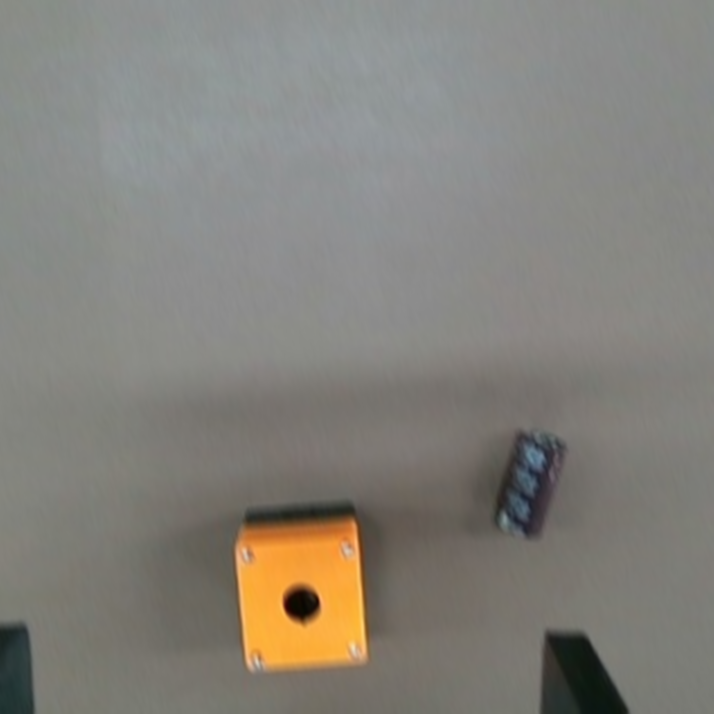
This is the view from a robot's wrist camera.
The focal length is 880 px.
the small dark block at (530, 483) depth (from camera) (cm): 54.1
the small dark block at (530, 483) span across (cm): 3.4
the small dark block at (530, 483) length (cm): 6.4
